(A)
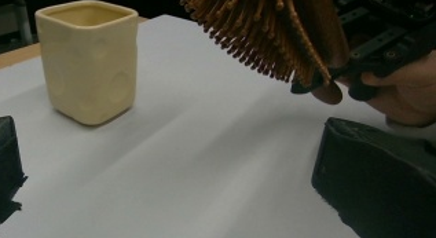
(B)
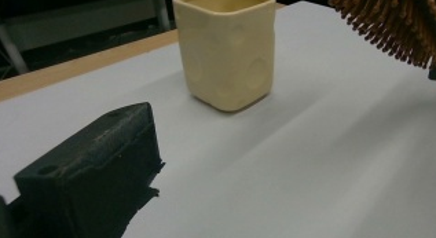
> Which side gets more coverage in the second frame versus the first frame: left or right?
left
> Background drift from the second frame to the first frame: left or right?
left
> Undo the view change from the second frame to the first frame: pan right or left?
left
